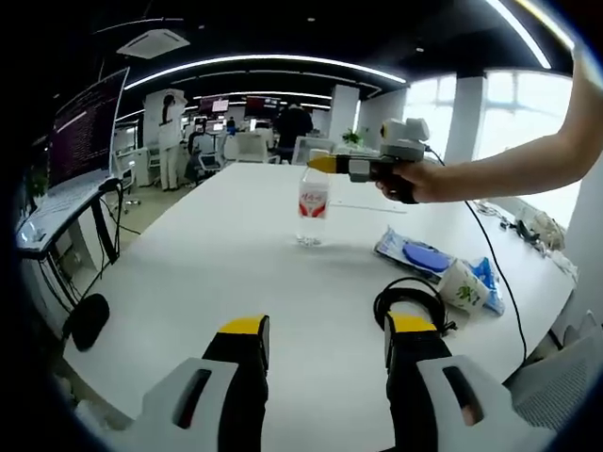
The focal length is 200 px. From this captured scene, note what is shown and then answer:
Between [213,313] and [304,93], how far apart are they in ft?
21.418

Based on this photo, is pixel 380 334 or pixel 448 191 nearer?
pixel 380 334

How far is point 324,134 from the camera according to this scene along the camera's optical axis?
5.490 metres

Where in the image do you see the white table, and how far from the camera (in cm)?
(236, 273), 28.3 cm

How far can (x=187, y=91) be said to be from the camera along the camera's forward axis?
146.64 inches

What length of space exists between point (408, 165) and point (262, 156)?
2.517 metres

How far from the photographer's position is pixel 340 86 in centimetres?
460.0

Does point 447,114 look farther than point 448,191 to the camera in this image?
Yes

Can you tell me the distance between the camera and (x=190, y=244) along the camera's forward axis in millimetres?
324

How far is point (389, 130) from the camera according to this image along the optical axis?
0.889 feet

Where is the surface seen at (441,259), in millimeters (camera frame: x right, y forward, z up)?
(258, 371, -58)

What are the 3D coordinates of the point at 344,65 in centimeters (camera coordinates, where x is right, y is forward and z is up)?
(48.4, 308.1, 352.1)

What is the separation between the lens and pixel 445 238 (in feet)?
1.645

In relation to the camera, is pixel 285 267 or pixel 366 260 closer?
pixel 285 267

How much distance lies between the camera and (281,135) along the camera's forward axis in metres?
2.528

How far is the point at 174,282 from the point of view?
0.234m

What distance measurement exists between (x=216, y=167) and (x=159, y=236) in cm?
277.2

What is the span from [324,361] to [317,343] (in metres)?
0.024
